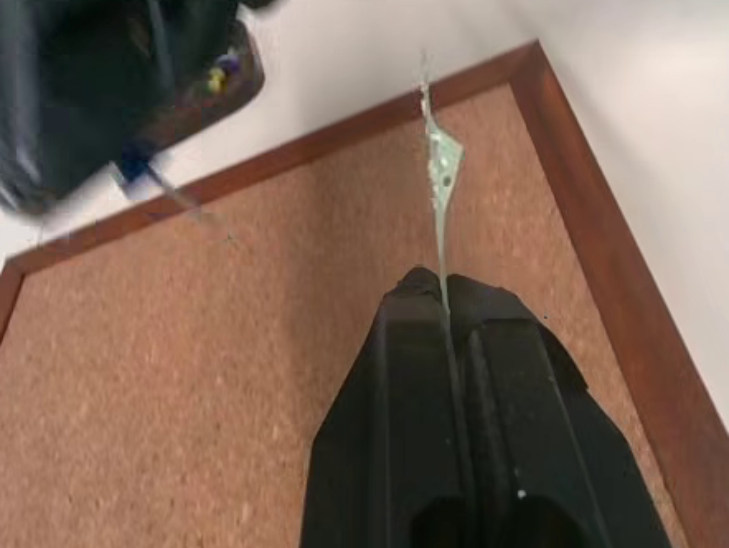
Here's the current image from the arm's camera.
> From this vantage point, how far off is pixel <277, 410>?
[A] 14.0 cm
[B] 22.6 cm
B
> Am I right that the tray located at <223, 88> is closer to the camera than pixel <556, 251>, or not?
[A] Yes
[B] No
B
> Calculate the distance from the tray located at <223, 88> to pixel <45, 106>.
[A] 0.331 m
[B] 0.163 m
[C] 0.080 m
A
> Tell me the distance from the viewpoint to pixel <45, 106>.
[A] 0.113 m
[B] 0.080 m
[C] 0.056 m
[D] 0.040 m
B
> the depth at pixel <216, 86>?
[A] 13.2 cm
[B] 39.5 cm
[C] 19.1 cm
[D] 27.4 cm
B
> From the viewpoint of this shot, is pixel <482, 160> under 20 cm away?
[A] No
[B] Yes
A
